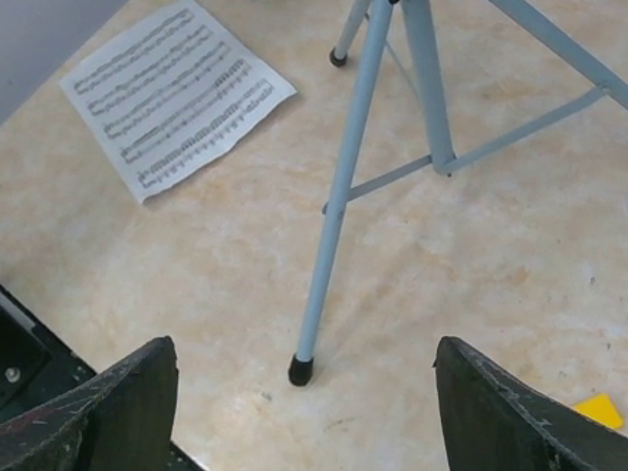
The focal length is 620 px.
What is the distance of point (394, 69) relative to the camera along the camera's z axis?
26.63 inches

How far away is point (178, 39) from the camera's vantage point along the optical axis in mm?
812

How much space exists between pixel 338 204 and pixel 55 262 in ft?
1.243

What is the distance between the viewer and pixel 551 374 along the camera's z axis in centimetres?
46.3

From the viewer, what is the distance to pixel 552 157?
563 millimetres

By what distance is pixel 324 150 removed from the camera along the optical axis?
2.113ft

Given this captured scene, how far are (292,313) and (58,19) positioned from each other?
1.996ft

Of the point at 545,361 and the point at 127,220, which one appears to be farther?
the point at 127,220

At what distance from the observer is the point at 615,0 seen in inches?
25.16

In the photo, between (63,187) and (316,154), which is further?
(63,187)

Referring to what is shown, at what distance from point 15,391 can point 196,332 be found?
182 millimetres

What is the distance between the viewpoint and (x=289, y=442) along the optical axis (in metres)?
0.492

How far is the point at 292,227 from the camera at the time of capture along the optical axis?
60.4 centimetres

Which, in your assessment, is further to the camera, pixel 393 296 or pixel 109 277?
pixel 109 277

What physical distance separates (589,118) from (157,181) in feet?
1.459

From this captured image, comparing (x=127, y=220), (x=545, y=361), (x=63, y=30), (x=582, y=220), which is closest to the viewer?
(x=545, y=361)

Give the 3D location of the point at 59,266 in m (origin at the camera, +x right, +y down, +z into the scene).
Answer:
(-0.271, 0.033, 0.663)

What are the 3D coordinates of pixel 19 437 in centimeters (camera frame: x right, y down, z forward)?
(-4.0, 2.8, 8.4)

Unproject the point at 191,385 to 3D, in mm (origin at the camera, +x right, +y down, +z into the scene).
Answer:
(-108, 132, 544)

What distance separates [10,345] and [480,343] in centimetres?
44.9

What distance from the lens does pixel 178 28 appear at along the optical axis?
2.703 ft

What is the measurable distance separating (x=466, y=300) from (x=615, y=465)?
45.2 centimetres

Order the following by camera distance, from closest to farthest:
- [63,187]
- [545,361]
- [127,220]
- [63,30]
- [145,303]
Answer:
[545,361] < [145,303] < [127,220] < [63,187] < [63,30]
